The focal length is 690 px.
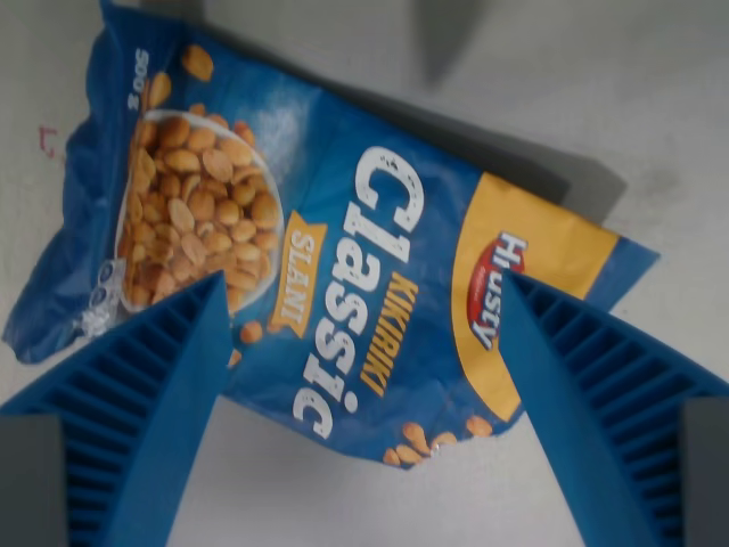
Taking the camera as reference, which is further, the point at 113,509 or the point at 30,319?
the point at 30,319

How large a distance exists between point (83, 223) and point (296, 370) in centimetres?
10.5

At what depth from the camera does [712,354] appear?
1.024 feet

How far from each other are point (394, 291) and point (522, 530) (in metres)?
0.157

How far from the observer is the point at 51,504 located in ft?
0.281

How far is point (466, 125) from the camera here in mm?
272

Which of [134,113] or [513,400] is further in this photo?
[513,400]

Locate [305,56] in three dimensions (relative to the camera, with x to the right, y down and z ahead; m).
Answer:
(-0.024, -0.085, 0.261)

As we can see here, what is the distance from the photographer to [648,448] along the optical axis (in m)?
0.099

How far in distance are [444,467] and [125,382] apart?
24.5 cm

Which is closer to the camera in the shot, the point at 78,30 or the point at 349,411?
the point at 78,30

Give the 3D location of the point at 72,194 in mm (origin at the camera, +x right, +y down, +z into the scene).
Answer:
(-106, -31, 248)

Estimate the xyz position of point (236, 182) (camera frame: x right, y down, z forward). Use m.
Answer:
(-0.052, -0.038, 0.269)

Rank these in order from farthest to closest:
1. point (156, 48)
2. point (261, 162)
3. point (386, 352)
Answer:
1. point (386, 352)
2. point (261, 162)
3. point (156, 48)

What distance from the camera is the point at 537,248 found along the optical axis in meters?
0.261

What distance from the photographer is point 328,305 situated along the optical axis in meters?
0.286

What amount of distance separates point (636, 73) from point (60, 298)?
9.11 inches

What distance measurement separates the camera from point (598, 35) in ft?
0.849

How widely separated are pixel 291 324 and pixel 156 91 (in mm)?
106

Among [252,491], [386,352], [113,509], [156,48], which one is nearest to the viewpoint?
[113,509]

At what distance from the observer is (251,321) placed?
11.64 inches

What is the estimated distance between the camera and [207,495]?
340 mm

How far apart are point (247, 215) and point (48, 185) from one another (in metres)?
0.083
